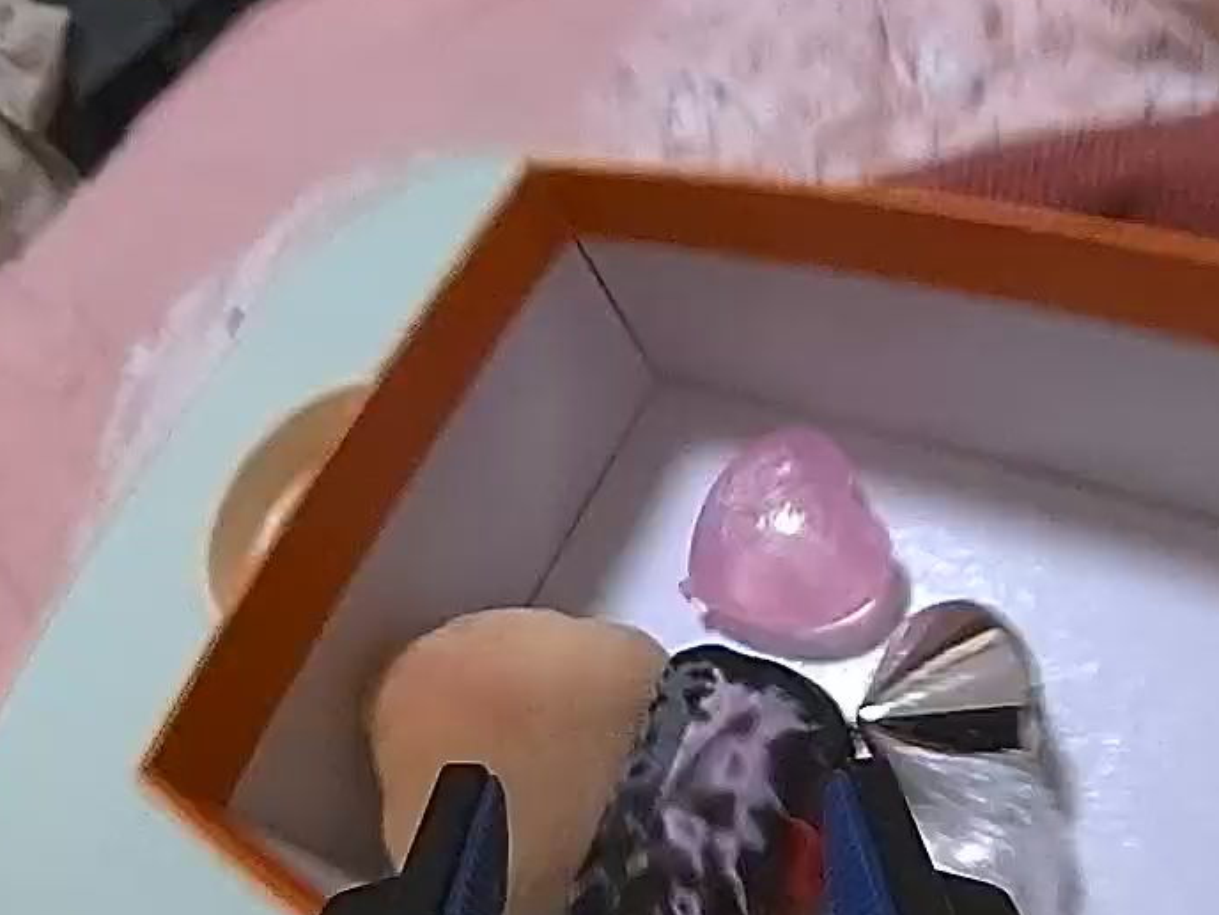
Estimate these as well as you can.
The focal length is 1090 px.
<question>In a horizontally mirrored copy of this shot, the pink pouch sits on which side of the tan puff, left or right?</question>
<answer>left</answer>
<question>If the tan puff were turned to face away from the pink pouch, which way would it face in the image, right or left?</question>
<answer>left</answer>
